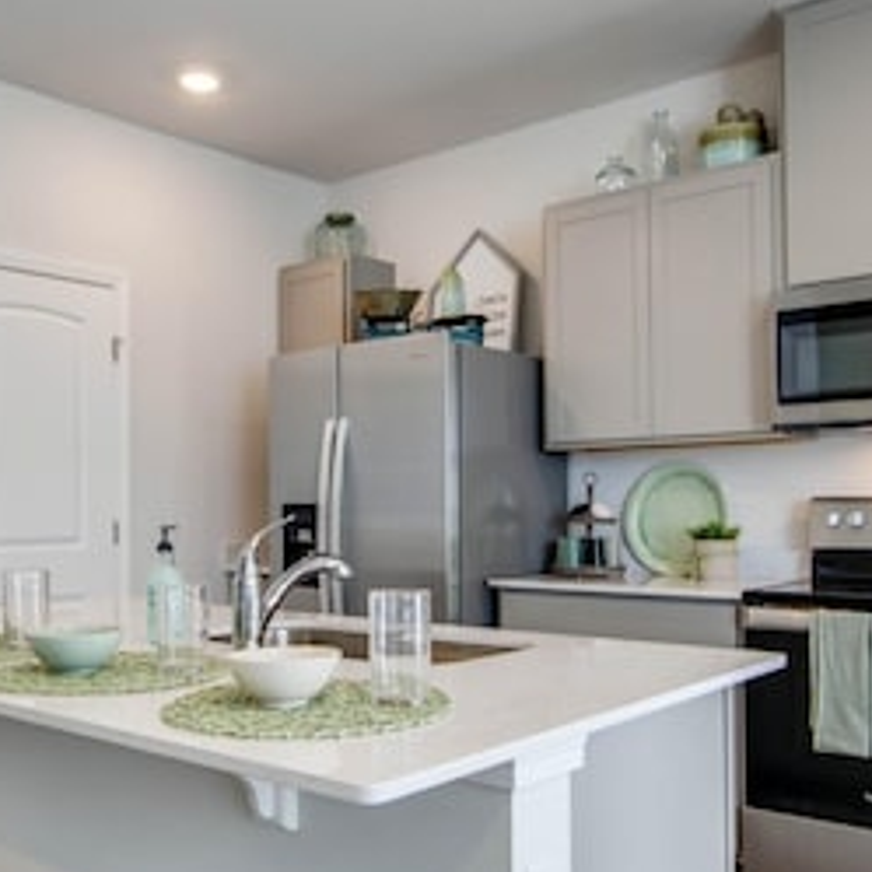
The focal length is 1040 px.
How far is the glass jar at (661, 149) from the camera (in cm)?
377.1
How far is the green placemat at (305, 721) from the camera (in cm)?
131.7
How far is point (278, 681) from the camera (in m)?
1.35
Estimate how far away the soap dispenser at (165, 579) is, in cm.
179.4
